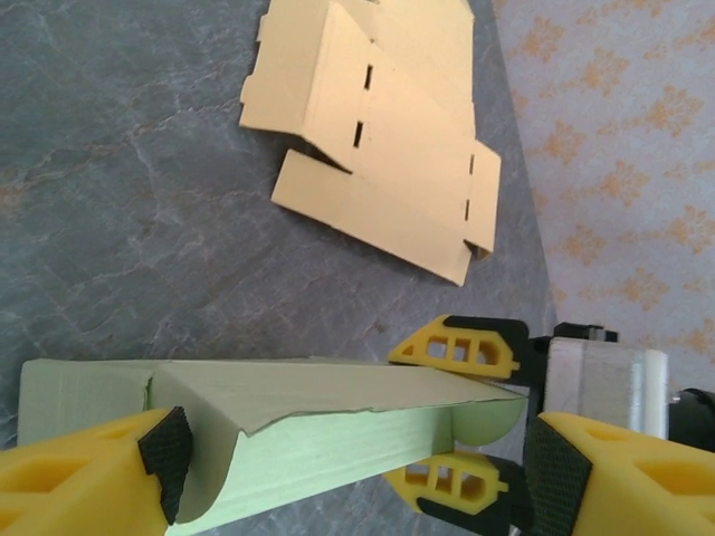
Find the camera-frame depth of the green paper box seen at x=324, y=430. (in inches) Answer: 5.5
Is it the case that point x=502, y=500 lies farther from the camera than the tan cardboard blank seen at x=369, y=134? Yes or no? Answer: no
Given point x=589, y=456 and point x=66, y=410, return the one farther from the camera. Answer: point x=66, y=410
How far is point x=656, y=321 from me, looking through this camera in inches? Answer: 21.6
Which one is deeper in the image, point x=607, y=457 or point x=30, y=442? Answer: point x=30, y=442
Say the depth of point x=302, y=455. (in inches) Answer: 5.1
